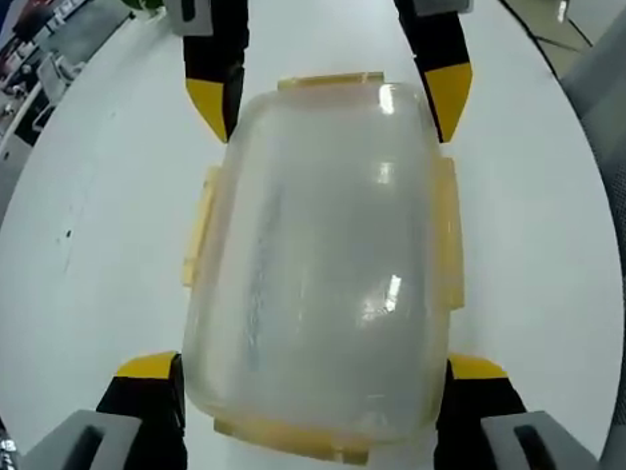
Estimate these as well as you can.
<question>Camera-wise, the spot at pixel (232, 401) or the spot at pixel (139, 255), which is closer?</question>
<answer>The spot at pixel (232, 401).</answer>
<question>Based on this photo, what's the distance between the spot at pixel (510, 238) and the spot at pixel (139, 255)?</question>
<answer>302 millimeters.</answer>
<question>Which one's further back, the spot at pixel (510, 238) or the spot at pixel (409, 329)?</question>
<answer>The spot at pixel (510, 238).</answer>
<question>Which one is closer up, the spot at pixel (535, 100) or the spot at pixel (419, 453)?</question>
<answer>The spot at pixel (419, 453).</answer>
